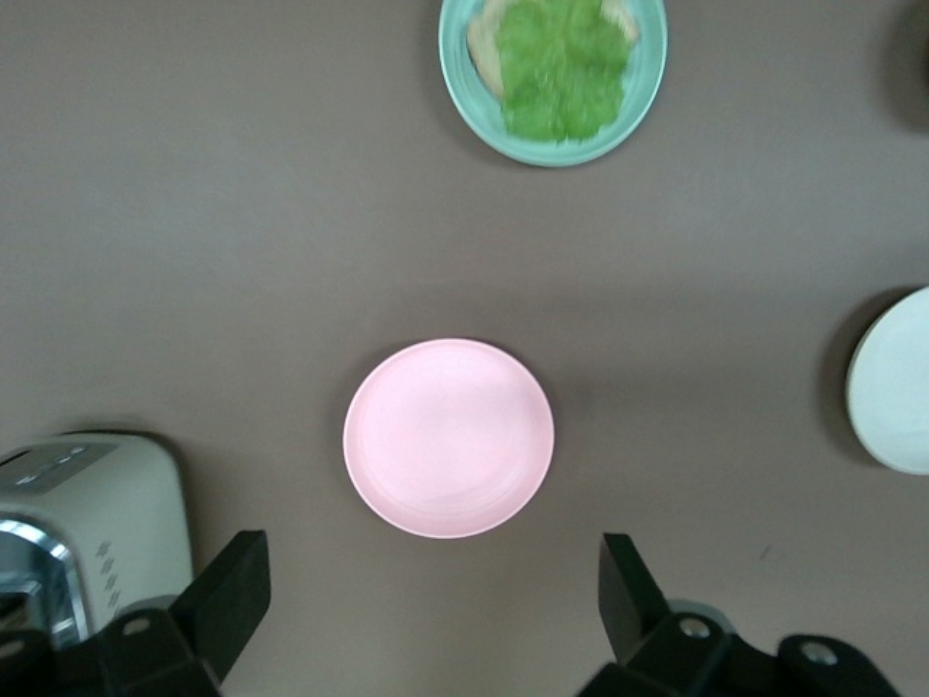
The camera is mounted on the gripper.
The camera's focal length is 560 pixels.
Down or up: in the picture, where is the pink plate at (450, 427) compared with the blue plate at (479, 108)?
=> down
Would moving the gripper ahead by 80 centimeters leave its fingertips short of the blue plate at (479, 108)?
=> nope
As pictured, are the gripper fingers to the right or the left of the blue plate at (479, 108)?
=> left
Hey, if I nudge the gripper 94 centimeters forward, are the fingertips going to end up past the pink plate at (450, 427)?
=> yep
